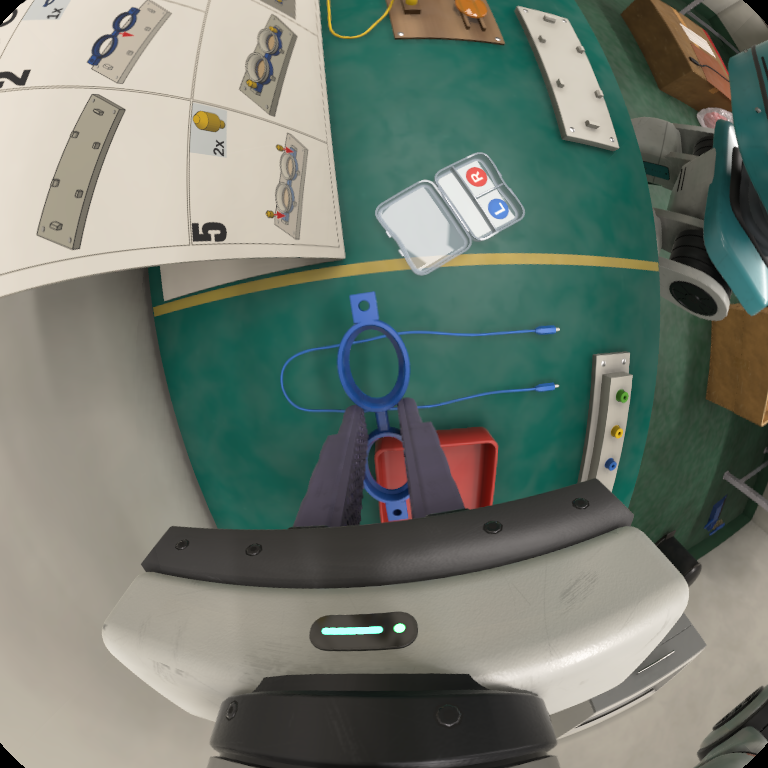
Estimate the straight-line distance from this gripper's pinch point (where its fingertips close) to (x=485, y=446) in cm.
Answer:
13.8

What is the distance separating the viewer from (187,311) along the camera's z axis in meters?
0.267

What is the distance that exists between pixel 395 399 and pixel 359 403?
23 mm

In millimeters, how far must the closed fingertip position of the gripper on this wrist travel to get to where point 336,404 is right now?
95

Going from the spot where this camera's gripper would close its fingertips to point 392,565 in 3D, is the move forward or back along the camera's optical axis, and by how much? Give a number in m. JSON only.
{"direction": "back", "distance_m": 0.147}

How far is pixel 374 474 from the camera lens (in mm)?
312

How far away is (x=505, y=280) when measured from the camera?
259mm

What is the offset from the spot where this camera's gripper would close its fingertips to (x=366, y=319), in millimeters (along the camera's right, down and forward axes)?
(-9, -61, -24)

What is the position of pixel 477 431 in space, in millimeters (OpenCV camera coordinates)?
(86, 44, 282)

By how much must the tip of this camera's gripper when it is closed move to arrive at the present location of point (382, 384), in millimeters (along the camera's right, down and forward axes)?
(0, -22, 79)

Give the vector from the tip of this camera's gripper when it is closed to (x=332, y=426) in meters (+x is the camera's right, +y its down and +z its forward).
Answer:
(-0.048, 0.018, 0.091)

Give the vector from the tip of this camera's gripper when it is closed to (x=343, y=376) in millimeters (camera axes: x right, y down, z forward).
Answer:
(-24, -27, -15)

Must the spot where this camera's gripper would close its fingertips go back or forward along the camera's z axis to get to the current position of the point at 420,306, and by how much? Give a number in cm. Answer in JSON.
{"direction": "forward", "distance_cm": 6.0}

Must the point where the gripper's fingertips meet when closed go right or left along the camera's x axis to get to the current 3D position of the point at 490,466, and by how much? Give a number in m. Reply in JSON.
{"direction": "right", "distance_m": 0.101}

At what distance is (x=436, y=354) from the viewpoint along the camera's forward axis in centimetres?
27.8

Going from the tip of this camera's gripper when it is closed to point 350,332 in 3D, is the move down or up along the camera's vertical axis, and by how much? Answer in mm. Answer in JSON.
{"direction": "up", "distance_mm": 53}

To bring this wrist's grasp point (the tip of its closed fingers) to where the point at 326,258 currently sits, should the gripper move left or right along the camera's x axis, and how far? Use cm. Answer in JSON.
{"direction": "left", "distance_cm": 4.8}

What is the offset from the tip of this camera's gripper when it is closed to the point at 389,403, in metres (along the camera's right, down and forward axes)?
(0.004, -0.011, -0.009)

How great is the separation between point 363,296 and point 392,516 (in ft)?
0.510
